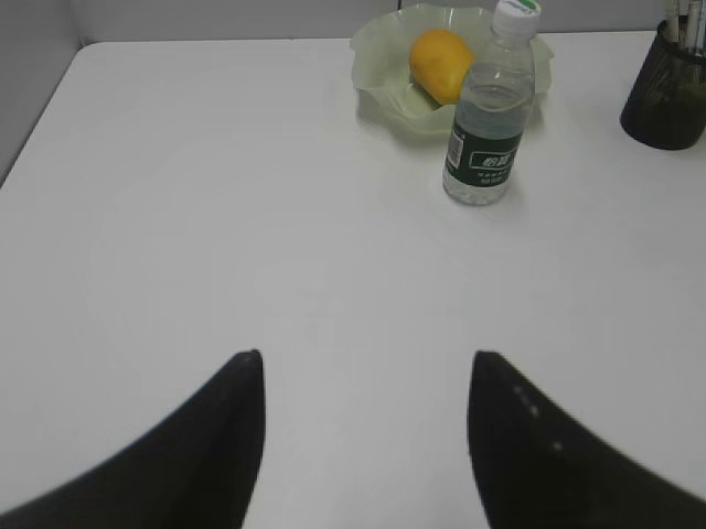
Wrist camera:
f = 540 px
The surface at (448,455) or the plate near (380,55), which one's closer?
The surface at (448,455)

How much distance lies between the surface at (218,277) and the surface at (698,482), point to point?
~34.9 centimetres

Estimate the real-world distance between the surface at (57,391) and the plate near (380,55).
~44.5 centimetres

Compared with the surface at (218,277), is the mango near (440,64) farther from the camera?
Yes

